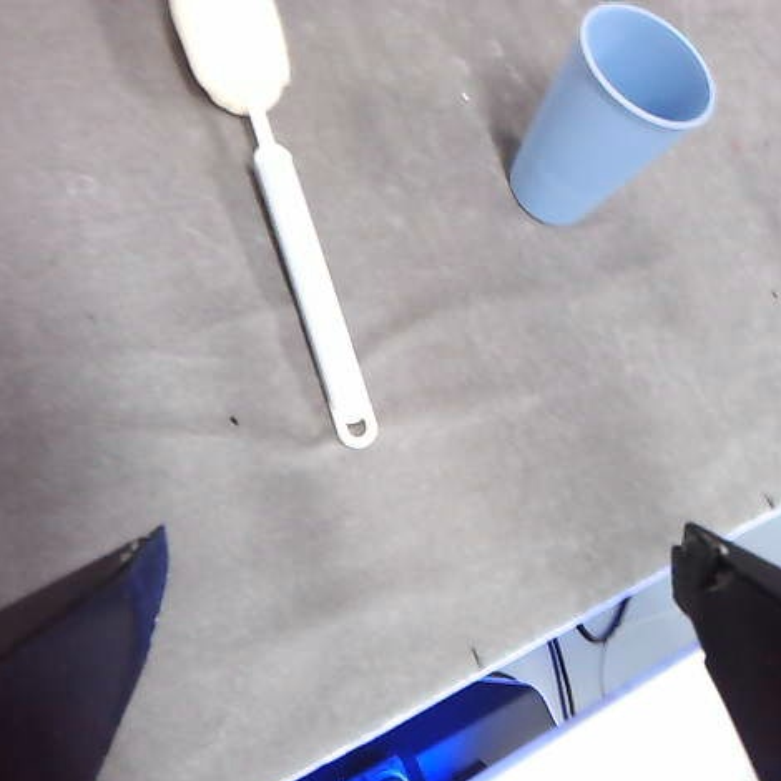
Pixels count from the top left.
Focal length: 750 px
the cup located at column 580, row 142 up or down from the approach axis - Up
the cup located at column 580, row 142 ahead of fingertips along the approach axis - 32.6 cm
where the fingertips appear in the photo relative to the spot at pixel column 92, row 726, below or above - Above
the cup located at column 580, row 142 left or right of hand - Right
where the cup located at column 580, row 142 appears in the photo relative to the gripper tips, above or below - Above
